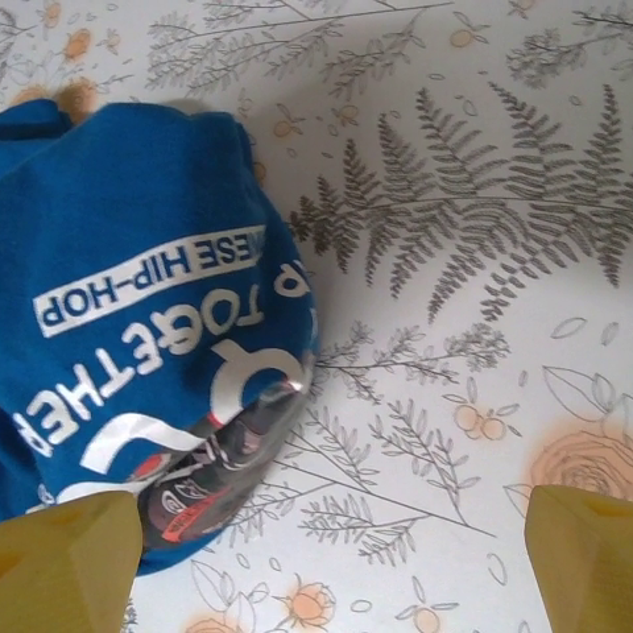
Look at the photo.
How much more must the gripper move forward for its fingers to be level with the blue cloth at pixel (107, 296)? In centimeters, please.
Approx. 5.9 centimeters.

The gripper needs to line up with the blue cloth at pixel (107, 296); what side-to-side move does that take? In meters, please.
0.060 meters left or so.

